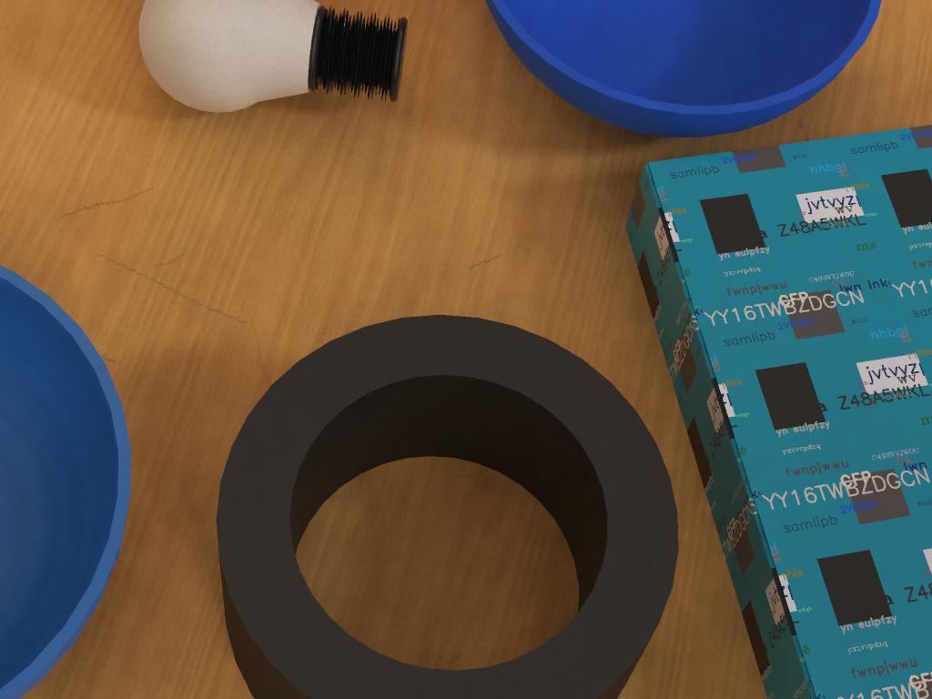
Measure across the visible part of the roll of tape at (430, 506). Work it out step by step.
True size ~ 11.0 cm
Edges: (217, 506), (675, 506)
Size in the image = 675 - 217 = 458 px
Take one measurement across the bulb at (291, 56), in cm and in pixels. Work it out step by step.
True size ~ 7.4 cm
Edges: (143, 56), (403, 56)
Size in the image = 403 - 143 = 260 px
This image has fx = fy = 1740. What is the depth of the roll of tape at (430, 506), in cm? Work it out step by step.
Distance from the camera = focal length * true size / size in the image = 1740 * 11.0 / 458 = 41.8 cm
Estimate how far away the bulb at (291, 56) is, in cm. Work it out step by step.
Distance from the camera = focal length * true size / size in the image = 1740 * 7.4 / 260 = 49.5 cm
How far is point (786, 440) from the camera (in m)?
0.450
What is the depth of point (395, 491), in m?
0.469
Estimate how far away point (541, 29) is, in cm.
53.9
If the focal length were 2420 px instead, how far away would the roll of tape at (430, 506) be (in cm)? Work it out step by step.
Distance from the camera = focal length * true size / size in the image = 2420 * 11.0 / 458 = 58.1 cm
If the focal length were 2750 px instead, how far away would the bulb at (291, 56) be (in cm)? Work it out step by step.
Distance from the camera = focal length * true size / size in the image = 2750 * 7.4 / 260 = 78.3 cm
